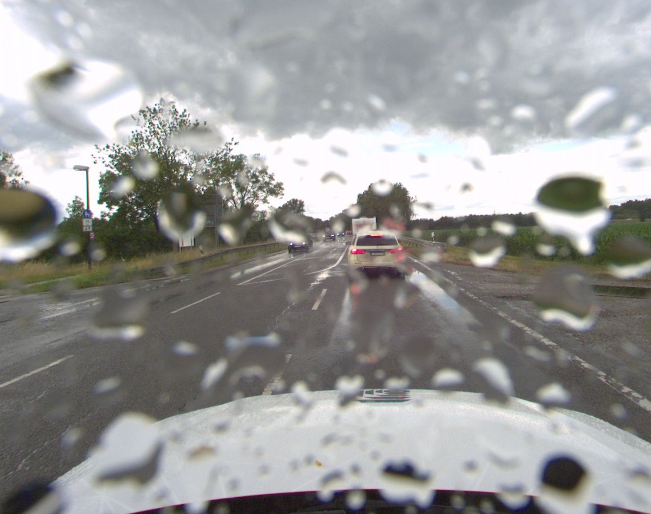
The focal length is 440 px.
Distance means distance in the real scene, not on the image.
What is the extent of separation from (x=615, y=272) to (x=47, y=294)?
19.6 metres

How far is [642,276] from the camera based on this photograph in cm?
1354

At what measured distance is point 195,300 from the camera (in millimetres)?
10818

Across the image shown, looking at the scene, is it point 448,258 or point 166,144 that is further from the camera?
point 166,144

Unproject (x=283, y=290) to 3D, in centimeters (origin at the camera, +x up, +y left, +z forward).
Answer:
(-84, 104, 1156)

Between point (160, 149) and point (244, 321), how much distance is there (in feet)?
92.0

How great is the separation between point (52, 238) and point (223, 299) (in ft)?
132

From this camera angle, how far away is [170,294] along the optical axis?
40.6 feet

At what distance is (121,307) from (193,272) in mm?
9941

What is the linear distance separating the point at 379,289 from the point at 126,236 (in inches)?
1833

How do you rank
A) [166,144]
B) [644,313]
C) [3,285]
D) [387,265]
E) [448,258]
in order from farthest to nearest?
1. [166,144]
2. [3,285]
3. [448,258]
4. [387,265]
5. [644,313]

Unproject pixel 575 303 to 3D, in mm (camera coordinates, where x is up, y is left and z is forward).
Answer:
(-915, -5018, 8344)

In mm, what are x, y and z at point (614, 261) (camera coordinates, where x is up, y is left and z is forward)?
(-219, -12038, 17045)

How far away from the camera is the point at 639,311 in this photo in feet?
25.3

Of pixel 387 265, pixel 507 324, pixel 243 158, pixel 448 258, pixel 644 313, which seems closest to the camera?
pixel 507 324

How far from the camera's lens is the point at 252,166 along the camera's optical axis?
4799 cm

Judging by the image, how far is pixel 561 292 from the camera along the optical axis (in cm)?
998

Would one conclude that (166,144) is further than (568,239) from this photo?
Yes

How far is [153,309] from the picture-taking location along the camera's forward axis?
9.63m

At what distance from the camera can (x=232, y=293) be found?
37.9ft

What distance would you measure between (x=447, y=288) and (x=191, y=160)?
30.9m

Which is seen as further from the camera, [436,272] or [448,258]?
[448,258]

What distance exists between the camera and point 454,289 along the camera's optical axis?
1034 cm
